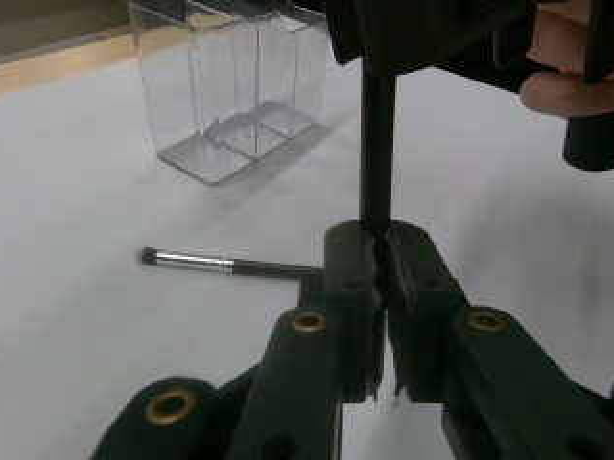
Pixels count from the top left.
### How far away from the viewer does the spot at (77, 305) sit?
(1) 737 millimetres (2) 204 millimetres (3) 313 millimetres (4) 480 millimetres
2

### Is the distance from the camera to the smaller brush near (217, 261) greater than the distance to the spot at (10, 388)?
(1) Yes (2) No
1

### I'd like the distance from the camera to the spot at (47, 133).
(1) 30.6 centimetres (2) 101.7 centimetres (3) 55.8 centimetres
1

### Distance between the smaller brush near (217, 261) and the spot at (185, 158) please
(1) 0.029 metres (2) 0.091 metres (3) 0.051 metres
2

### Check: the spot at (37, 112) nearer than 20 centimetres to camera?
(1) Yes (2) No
2

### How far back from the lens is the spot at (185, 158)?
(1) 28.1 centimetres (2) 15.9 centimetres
1

